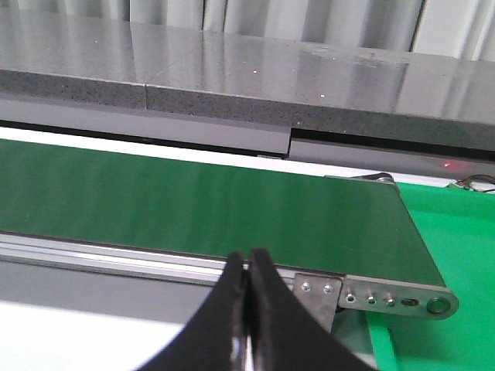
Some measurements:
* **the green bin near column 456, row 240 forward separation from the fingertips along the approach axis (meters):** 0.29
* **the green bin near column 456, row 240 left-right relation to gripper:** right
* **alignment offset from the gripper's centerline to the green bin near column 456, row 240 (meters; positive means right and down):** 0.24, 0.15
